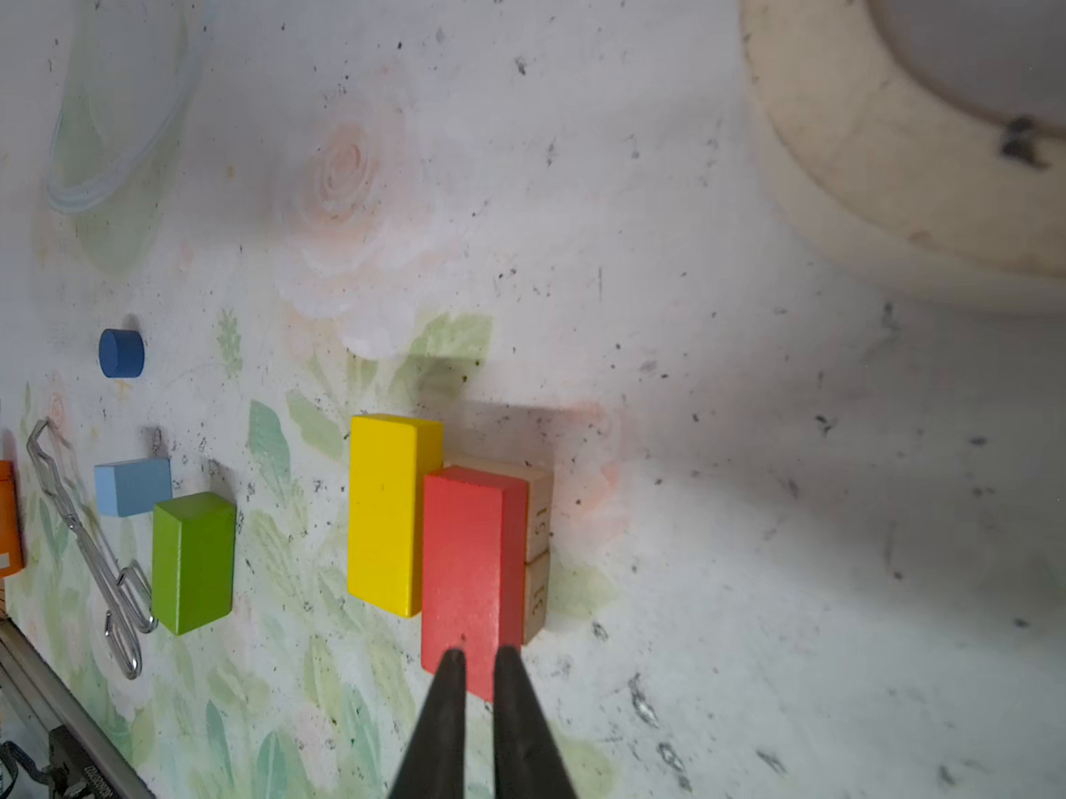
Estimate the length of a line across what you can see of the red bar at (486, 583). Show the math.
Actual size ≈ 3.1 cm
Opposite edges: (423, 582), (523, 585)
Size in the image = √((523 - 423)² + (585 - 582)²) = 100 px
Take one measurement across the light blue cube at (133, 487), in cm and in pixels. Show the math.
Actual size ≈ 3.0 cm
Opposite edges: (130, 460), (137, 513)
Size in the image = √((137 - 130)² + (513 - 460)²) = 53 px
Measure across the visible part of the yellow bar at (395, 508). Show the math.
Actual size ≈ 6.1 cm
Opposite edges: (393, 613), (397, 416)
Size in the image = √((397 - 393)² + (613 - 416)²) = 197 px
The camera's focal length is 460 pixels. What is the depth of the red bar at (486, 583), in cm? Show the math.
Distance from the camera = focal length × actual size / size in the image = 460 × 3.1 / 100 = 14.3 cm
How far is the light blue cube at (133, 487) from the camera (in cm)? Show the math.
Distance from the camera = focal length × actual size / size in the image = 460 × 3.0 / 53 = 26.0 cm
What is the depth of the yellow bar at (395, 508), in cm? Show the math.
Distance from the camera = focal length × actual size / size in the image = 460 × 6.1 / 197 = 14.2 cm
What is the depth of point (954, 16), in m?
0.098
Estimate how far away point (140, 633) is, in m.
0.324
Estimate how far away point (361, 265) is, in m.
0.197
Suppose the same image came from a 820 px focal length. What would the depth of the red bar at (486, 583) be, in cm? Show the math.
Distance from the camera = focal length × actual size / size in the image = 820 × 3.1 / 100 = 25.4 cm
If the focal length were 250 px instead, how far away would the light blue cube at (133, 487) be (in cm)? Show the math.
Distance from the camera = focal length × actual size / size in the image = 250 × 3.0 / 53 = 14.2 cm
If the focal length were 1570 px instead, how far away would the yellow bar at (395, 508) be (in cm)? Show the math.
Distance from the camera = focal length × actual size / size in the image = 1570 × 6.1 / 197 = 48.6 cm
